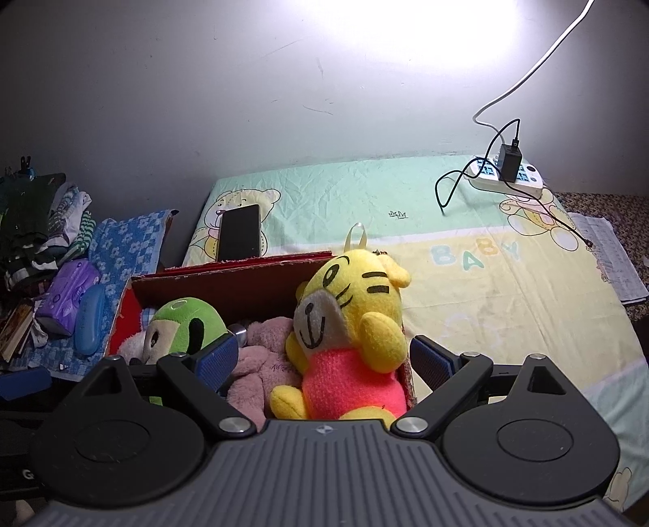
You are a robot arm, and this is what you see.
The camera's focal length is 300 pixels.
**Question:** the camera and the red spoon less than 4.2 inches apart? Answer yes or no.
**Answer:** No red spoon in this image

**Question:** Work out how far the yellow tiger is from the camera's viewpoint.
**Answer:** Roughly 8.4 inches

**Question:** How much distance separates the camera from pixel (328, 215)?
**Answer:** Roughly 21.0 inches

